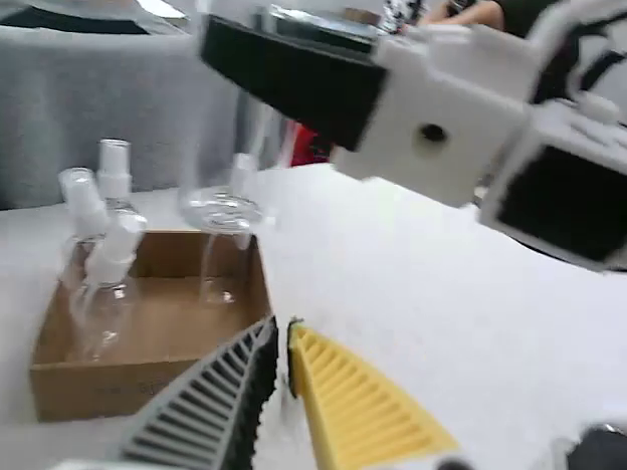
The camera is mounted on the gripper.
the cardboard box at (x=143, y=378) observed depth: 32.3 centimetres
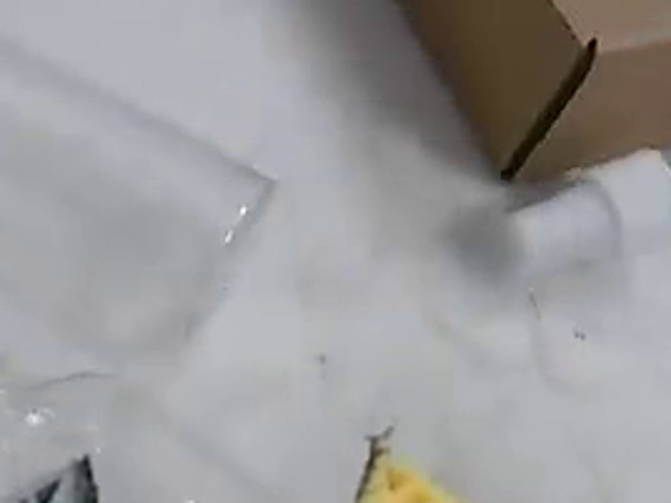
the point at (x=534, y=181) observed depth: 29.5 centimetres
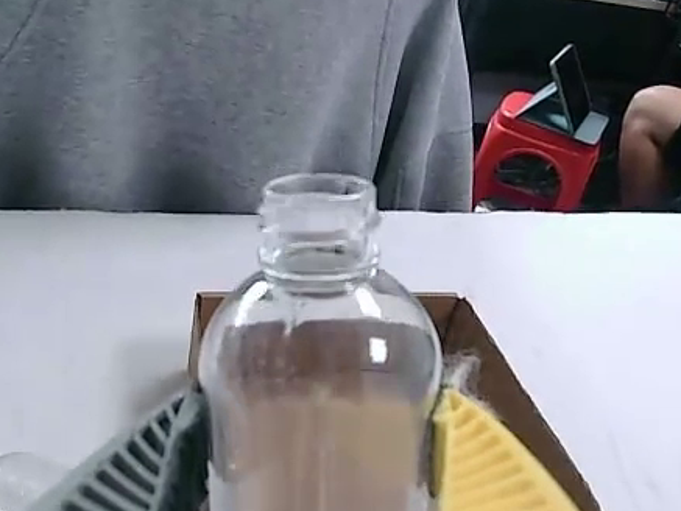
the point at (x=170, y=315) observed depth: 39.3 centimetres
